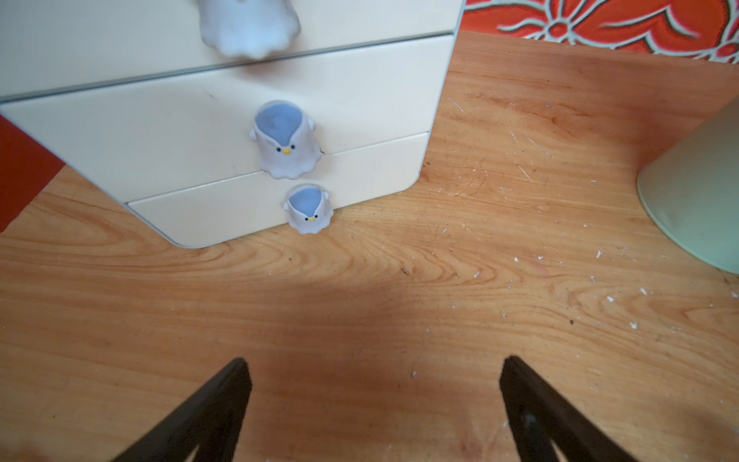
The pale drawer box at <239, 140> lies ahead of the gripper tips, along the gripper axis, by 6 centimetres.
The TCP must translate sideways to align with the pale drawer box at <239, 140>, by 6 centimetres to the left.
To point straight at the pale drawer box at <239, 140>, the robot's hand shifts in its camera picture up.
